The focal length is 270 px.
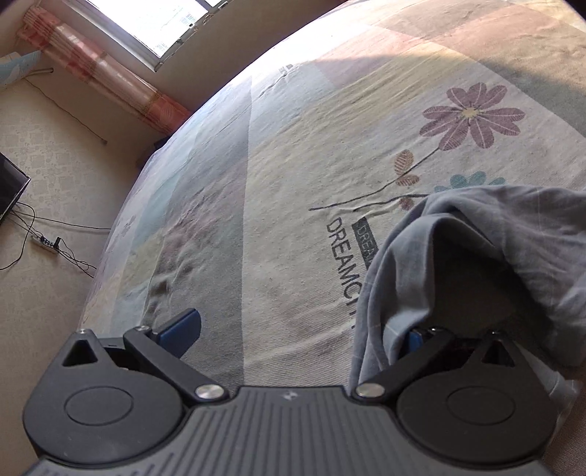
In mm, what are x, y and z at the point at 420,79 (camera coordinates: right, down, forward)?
(153, -197, 249)

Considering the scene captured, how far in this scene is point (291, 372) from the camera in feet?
0.587

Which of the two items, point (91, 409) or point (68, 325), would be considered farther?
point (68, 325)

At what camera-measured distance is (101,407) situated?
0.149 ft

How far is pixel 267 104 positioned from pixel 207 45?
1.869m

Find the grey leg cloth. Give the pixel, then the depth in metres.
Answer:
(494, 249), 0.106 metres

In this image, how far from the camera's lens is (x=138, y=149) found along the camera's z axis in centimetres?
208.2

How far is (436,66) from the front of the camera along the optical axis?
24.1 centimetres

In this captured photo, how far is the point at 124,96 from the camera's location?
170.2cm

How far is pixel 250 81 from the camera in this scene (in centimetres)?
76.1

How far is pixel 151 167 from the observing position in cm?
114.9

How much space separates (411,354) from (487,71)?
0.303m

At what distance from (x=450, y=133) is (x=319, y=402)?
23.6cm

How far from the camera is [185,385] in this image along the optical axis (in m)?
0.063

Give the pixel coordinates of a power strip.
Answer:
[45,243]

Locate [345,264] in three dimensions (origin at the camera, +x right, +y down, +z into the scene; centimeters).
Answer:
(4.1, 1.3, 20.1)

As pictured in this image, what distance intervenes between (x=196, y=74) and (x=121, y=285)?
2.017 meters

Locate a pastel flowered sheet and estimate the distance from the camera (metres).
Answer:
(293, 182), 0.294 metres

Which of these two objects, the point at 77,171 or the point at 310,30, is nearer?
the point at 310,30

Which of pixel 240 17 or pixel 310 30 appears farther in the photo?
pixel 240 17
